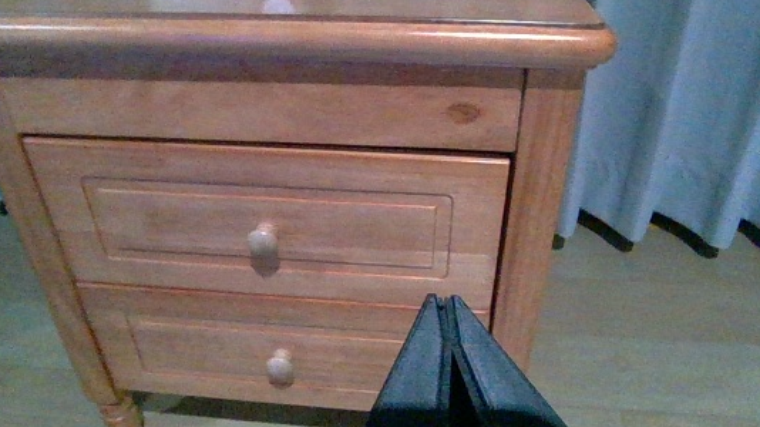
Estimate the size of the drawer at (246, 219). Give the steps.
Real span ≈ 37.6 cm
Edges: (49, 208), (499, 234)
Span in pixels = sqrt((499 - 49)^2 + (234 - 208)^2) = 451 px
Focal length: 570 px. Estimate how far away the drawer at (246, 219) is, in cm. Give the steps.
Depth = focal length * real span / span in pixels = 570 * 37.6 / 451 = 47.5 cm
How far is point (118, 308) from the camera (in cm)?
53.2
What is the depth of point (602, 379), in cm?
74.4
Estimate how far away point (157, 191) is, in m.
0.456
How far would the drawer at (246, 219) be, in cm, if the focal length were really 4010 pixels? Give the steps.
Depth = focal length * real span / span in pixels = 4010 * 37.6 / 451 = 334.3 cm
